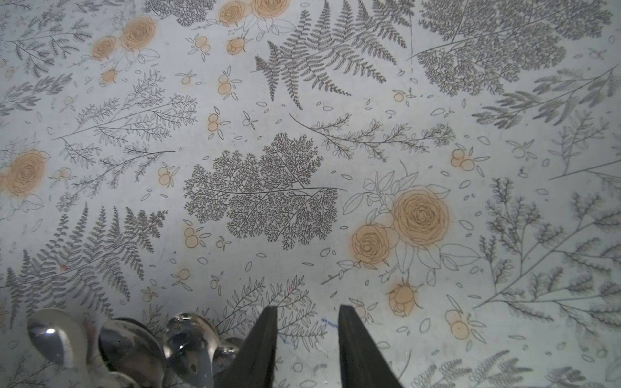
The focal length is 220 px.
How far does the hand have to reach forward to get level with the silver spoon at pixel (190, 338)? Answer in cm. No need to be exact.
3 centimetres.

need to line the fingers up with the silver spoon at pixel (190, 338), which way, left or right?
Left.

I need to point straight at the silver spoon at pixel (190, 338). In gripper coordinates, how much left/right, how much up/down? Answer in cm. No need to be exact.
Left by 8 centimetres; down by 6 centimetres.

